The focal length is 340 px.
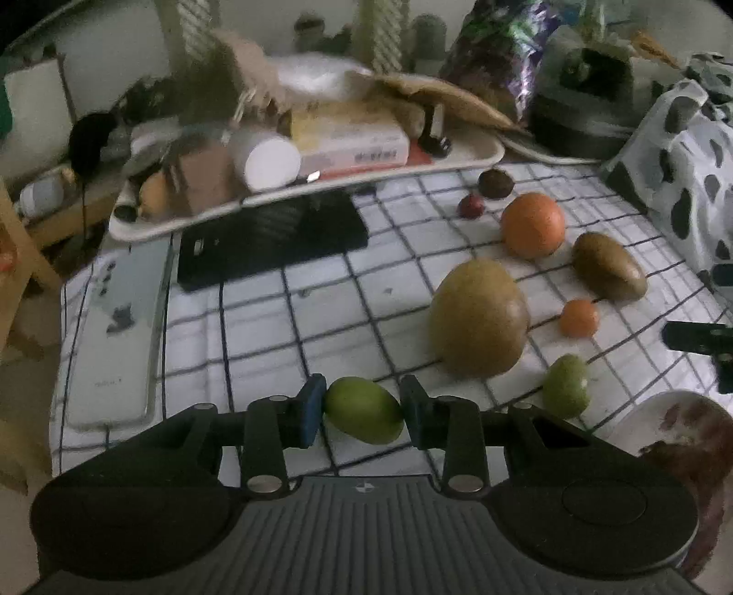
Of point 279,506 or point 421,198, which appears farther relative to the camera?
point 421,198

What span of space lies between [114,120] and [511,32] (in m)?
0.700

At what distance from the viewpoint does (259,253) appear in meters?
0.242

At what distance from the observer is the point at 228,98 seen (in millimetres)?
337

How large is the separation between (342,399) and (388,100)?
34.9 centimetres

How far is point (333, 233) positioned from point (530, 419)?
20.5 cm

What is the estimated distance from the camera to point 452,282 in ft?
0.570

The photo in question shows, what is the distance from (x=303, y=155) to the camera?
286 mm

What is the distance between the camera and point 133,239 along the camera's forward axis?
24.8 cm

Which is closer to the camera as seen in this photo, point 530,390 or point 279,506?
point 279,506

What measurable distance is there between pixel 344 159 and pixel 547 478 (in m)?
0.301

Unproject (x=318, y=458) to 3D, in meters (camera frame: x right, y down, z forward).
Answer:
(-0.023, 0.078, 0.159)

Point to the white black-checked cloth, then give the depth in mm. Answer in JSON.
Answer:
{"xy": [256, 329], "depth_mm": 209}

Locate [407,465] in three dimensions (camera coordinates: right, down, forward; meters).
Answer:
(0.022, 0.081, 0.156)

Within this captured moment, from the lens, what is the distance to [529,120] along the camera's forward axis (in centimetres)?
34.8

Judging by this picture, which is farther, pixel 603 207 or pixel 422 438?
pixel 603 207

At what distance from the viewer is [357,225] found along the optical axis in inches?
10.30

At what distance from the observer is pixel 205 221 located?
10.12 inches

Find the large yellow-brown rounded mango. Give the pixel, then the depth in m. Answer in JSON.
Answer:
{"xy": [478, 318], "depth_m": 0.159}
